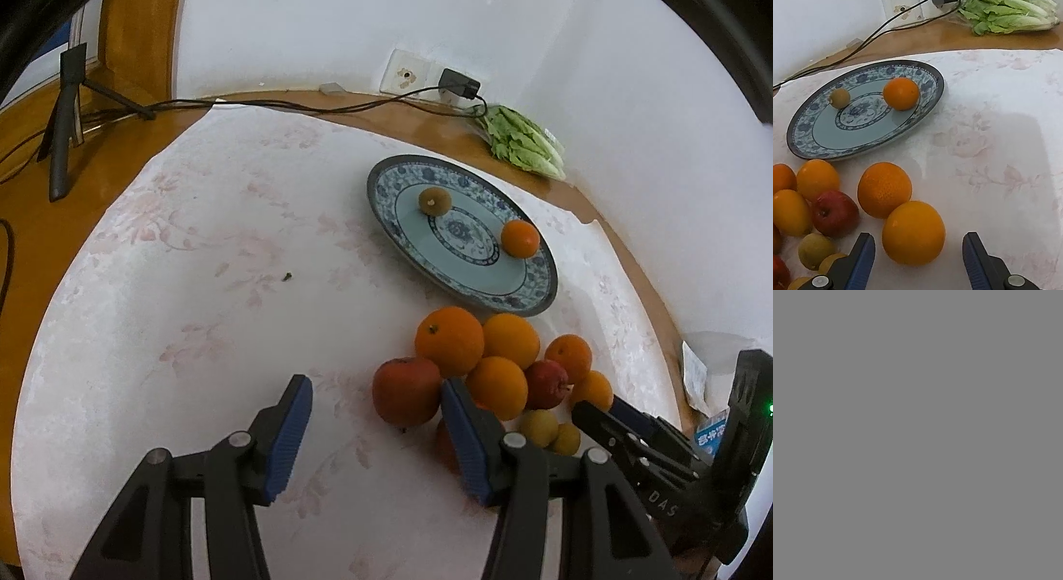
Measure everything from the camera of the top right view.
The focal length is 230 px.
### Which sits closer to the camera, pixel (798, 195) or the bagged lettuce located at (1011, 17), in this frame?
pixel (798, 195)

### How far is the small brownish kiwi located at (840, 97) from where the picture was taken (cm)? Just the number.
24

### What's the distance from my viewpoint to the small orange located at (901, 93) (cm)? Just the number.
20

